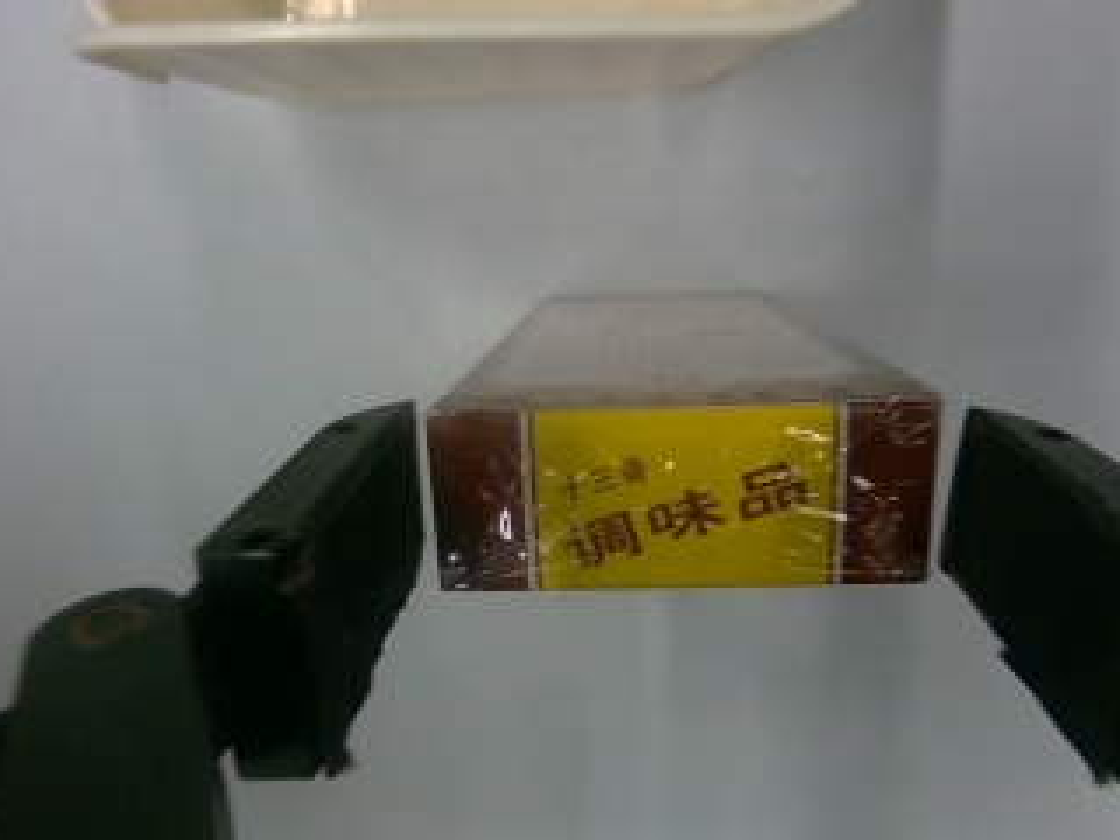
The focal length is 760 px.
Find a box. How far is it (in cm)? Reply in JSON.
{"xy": [677, 446], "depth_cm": 9.1}
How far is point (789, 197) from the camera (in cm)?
20.0
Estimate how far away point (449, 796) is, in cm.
24.5
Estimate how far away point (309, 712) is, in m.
0.070
